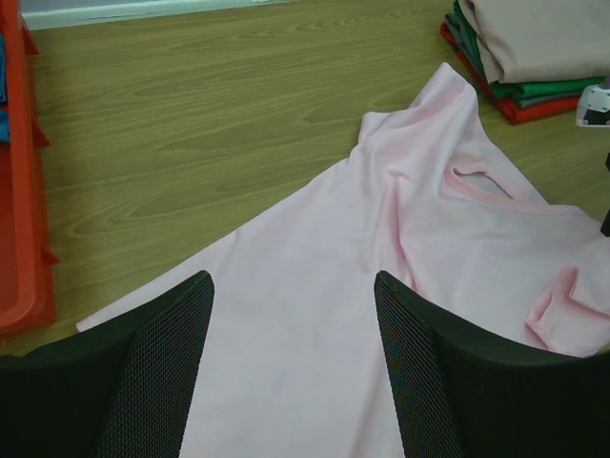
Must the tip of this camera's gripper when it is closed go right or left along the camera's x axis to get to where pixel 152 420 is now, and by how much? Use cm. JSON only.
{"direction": "left", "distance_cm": 3.3}

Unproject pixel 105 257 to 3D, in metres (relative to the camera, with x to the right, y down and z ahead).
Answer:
(-0.206, 0.024, 0.377)

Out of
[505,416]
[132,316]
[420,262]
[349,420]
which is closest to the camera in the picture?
[505,416]

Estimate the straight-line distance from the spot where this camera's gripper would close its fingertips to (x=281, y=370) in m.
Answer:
0.236

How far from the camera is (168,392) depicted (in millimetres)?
103

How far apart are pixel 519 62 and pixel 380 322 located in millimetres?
506

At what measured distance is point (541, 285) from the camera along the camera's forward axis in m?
0.442

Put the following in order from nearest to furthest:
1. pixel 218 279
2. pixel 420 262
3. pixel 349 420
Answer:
pixel 349 420
pixel 218 279
pixel 420 262

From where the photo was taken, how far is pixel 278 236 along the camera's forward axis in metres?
0.415

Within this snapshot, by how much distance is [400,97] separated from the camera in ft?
1.773

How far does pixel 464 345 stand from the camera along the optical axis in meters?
0.076

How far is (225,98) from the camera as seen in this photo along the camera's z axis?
1.604 ft

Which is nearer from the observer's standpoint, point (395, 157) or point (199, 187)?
point (199, 187)

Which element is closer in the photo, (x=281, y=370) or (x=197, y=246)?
(x=281, y=370)

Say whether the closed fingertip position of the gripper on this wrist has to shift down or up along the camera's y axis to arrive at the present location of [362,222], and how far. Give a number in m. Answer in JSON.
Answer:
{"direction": "up", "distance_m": 0.031}

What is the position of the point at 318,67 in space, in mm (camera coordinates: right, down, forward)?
(17, -242, 542)

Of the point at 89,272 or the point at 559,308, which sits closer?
the point at 89,272

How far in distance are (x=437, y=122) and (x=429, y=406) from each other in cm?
45.4

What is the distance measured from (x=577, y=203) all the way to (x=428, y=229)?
0.772ft

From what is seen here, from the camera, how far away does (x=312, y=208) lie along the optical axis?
1.430 ft

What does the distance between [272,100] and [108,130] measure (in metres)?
0.207

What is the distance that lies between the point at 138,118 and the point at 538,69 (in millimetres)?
524

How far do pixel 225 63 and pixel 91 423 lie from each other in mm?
530

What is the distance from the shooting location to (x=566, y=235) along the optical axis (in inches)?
18.83

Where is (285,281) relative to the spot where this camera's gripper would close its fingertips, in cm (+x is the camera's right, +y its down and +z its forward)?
(-1.7, 3.1, 24.5)

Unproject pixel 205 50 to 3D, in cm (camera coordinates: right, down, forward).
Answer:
(-14.4, -25.8, 52.2)

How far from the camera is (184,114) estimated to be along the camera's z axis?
468 mm
